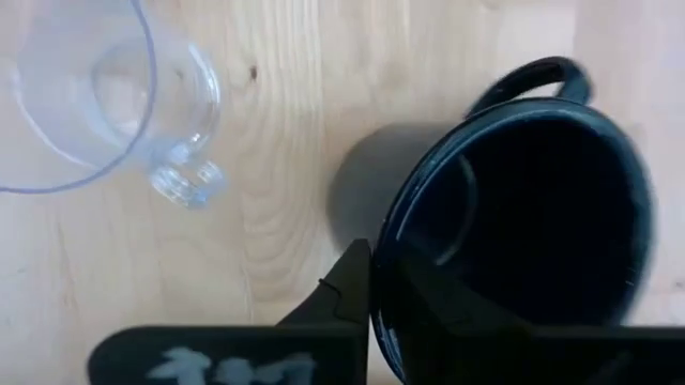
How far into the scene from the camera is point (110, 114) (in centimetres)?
16.8

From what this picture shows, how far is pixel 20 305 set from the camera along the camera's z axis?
178 mm

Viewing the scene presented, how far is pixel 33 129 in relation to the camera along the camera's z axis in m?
0.166

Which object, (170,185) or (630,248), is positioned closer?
(630,248)

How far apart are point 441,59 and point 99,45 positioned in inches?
6.65

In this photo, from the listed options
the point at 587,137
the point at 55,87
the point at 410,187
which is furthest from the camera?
the point at 55,87

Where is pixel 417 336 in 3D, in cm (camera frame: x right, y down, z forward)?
(1.5, 2.9, 7.0)

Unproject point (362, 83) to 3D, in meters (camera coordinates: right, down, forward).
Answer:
(0.009, -0.057, 0.179)

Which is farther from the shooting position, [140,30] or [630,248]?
[140,30]

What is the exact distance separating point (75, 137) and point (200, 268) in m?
0.089

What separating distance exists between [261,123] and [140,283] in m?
0.107

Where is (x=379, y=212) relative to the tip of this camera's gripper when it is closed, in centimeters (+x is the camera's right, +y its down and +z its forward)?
(0.9, -0.9, 8.1)

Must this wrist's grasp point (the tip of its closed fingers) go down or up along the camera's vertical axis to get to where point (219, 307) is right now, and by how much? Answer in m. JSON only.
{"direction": "down", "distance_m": 0.043}

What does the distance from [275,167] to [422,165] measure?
0.355ft

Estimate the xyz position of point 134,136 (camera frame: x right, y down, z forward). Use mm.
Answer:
(-104, -29, 171)

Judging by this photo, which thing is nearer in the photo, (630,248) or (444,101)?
(630,248)

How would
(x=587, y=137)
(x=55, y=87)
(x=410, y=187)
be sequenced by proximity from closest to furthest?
(x=410, y=187) < (x=587, y=137) < (x=55, y=87)

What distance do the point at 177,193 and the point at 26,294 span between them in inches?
3.73

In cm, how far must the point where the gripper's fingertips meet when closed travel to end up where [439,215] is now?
6.6

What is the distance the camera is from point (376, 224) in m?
0.191

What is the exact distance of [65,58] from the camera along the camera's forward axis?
0.534 feet

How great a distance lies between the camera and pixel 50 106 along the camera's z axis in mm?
165

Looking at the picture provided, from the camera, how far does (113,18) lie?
0.533ft

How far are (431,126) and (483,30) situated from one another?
0.186ft

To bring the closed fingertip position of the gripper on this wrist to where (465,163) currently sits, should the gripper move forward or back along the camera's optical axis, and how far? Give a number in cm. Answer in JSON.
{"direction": "forward", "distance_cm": 4.9}

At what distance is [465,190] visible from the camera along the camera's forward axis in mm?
163

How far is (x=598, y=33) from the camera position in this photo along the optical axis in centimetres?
18.8
